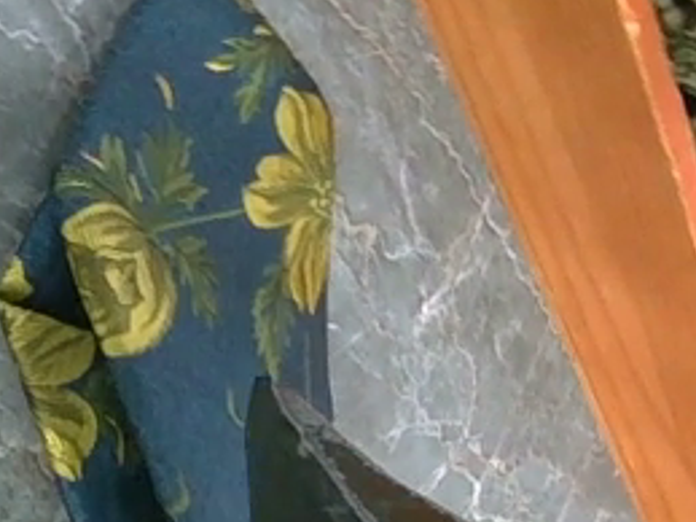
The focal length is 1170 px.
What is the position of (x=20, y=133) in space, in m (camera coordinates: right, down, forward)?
(-0.054, -0.021, 0.186)

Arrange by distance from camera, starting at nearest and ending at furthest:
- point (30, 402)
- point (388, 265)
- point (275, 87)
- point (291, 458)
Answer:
point (291, 458) < point (30, 402) < point (275, 87) < point (388, 265)

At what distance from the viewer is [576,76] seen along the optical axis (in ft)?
0.736

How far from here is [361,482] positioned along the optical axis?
0.111 metres

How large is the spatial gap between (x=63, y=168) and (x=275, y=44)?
0.173 feet

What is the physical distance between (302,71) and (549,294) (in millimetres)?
101

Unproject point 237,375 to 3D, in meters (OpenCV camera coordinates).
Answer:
(-0.019, 0.019, 0.196)

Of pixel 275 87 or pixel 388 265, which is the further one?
pixel 388 265

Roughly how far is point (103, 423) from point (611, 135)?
10.8cm

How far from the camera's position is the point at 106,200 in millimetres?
179

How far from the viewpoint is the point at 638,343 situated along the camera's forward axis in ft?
0.924

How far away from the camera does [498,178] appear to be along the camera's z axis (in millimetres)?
268

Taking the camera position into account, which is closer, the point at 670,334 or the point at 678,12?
the point at 678,12

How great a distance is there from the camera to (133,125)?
0.185 meters

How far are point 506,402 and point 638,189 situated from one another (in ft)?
0.256

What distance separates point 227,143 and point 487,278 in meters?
0.095

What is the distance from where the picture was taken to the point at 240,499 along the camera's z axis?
19.1 cm

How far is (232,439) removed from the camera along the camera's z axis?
0.631ft

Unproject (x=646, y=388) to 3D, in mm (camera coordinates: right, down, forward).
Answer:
(68, 30, 295)

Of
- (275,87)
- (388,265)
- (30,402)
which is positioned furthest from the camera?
(388,265)

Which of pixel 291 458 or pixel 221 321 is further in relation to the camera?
pixel 221 321

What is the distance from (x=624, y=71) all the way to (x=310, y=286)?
0.216ft

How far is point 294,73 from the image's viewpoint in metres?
0.215
